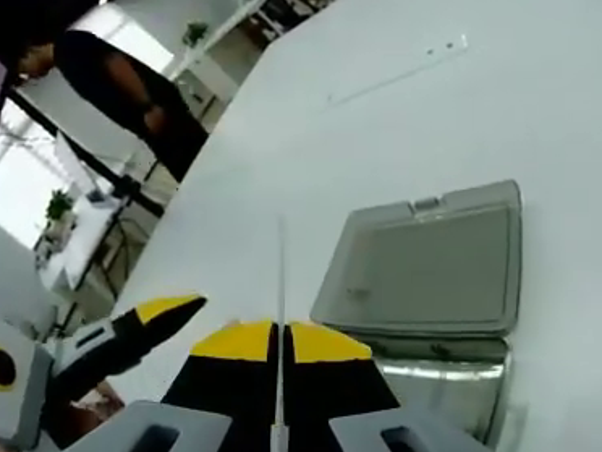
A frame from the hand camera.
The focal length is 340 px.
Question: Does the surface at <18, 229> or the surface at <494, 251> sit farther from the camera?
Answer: Looks like the surface at <18, 229>.

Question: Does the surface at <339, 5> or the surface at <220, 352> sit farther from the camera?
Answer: Looks like the surface at <339, 5>.

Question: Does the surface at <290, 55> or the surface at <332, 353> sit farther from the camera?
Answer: Looks like the surface at <290, 55>.

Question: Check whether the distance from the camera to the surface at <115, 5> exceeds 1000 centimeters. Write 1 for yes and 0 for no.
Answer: 0

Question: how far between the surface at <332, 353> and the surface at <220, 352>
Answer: Roughly 3.2 centimeters.

